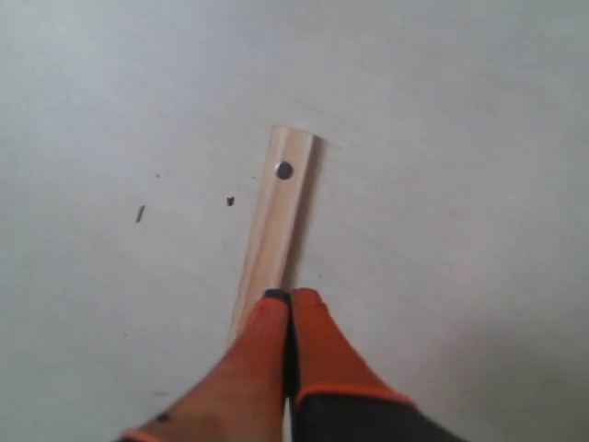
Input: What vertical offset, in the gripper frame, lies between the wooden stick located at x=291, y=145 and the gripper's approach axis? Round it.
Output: In the gripper frame, the wooden stick located at x=291, y=145's up/down displacement from the approach line is 3 cm up.
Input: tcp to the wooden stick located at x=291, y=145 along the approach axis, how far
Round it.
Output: Looking down the gripper's axis, the fingertips are behind the wooden stick located at x=291, y=145 by 8 cm.
